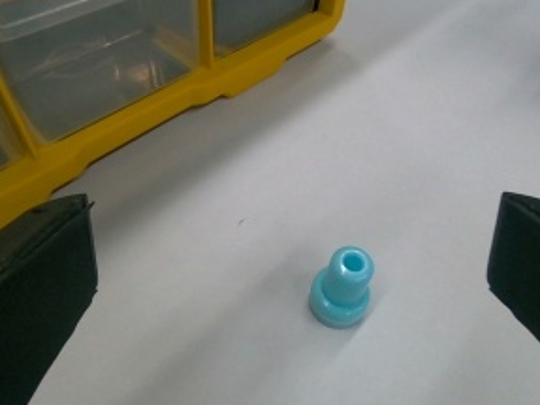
Jaw opening for the small blue plug at pixel <341, 291>? 25 mm.
Guess how far the small blue plug at pixel <341, 291> is from the lens. 168 mm.
